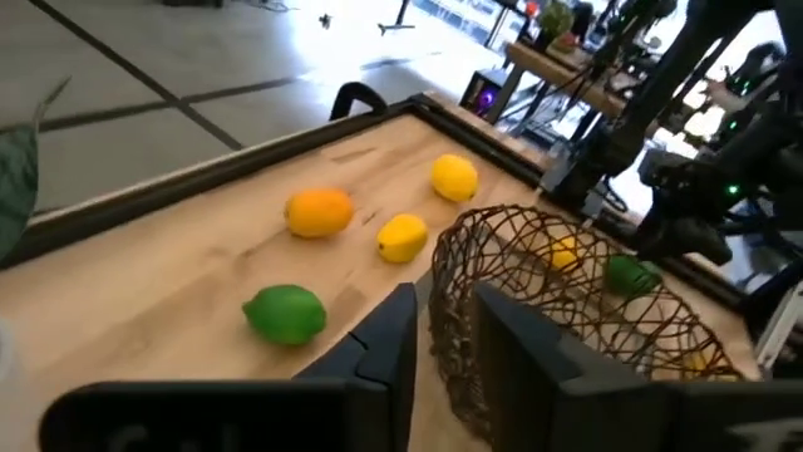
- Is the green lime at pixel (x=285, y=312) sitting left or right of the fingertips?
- Hmm, left.
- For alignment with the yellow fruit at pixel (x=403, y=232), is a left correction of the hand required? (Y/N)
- Y
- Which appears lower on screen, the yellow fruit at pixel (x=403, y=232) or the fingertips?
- The fingertips are lower in the picture.
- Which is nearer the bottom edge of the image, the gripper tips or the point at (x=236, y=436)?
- The point at (x=236, y=436) is nearer the bottom of the image than the gripper tips.
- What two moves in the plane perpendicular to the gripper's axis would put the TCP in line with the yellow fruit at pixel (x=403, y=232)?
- The gripper should go 1.4 cm left and 11.1 cm down.
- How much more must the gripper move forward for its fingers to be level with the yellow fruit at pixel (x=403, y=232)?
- 35.3 cm ahead.
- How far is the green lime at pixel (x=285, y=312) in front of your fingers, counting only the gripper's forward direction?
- Around 19.6 cm forward.
